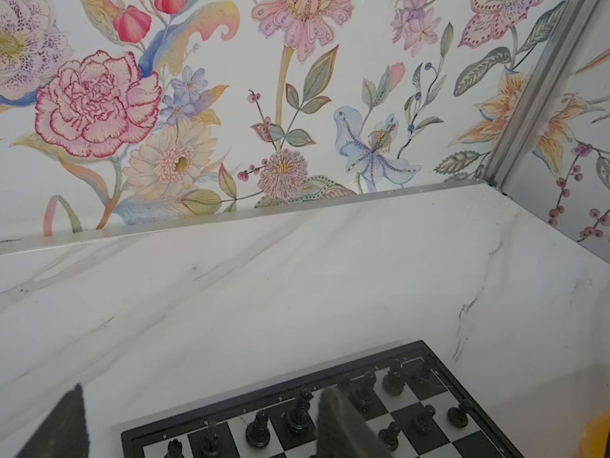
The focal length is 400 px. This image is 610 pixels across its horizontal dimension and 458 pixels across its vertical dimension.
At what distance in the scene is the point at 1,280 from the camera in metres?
0.408

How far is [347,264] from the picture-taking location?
585 mm

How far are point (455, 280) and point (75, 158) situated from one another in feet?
1.723

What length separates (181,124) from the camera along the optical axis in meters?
0.528

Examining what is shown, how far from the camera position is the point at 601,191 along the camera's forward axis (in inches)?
31.58

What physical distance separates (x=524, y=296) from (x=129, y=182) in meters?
0.543

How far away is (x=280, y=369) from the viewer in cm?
43.5

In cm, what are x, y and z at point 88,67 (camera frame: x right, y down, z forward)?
(-25.4, -17.8, 42.2)

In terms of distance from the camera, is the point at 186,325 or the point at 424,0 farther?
the point at 424,0

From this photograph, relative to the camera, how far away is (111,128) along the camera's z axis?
478 mm

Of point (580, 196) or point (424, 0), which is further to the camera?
point (580, 196)

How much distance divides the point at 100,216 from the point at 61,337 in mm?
196

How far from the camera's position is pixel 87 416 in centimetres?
33.9

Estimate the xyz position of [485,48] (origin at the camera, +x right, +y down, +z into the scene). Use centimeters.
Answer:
(28.5, -28.1, 73.5)

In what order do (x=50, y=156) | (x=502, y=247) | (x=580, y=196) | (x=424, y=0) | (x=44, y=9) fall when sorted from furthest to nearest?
(x=580, y=196)
(x=502, y=247)
(x=424, y=0)
(x=50, y=156)
(x=44, y=9)

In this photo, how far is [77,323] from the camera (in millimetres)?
400

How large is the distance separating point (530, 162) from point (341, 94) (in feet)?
1.408

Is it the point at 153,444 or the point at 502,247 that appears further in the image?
the point at 502,247

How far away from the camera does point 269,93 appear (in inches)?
22.80

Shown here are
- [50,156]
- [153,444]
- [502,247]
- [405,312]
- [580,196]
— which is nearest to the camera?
[153,444]

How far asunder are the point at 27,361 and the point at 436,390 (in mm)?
393

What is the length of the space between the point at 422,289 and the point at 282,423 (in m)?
0.281

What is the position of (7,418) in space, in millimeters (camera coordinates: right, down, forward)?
(-254, 154, 315)
